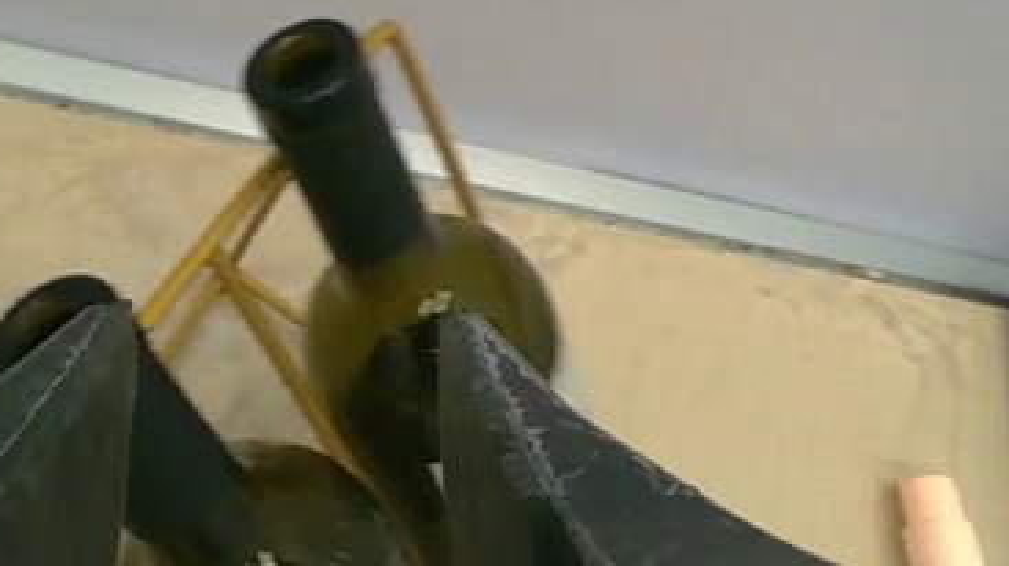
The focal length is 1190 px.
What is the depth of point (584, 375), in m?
0.533
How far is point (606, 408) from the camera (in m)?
0.529
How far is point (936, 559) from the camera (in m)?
0.520
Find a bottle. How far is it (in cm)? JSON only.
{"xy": [422, 265], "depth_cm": 30.1}
